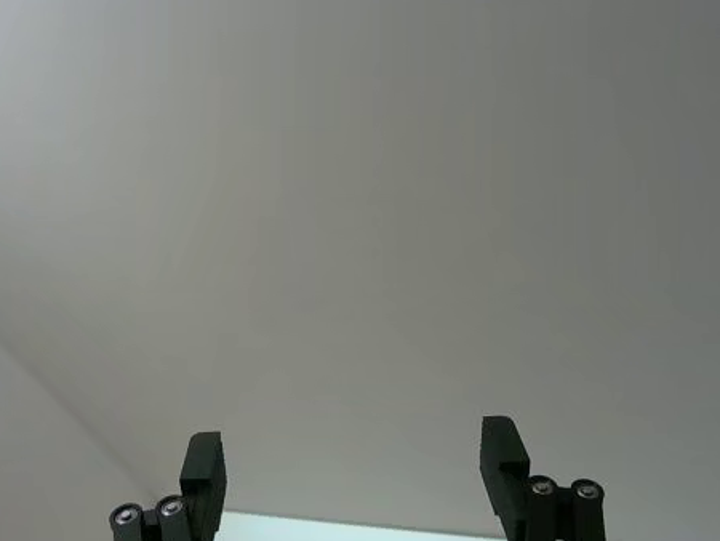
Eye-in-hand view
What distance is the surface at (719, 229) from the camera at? 294 millimetres
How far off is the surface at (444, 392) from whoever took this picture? 478 millimetres
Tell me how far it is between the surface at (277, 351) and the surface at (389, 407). 108 millimetres
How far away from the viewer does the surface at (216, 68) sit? 375 millimetres
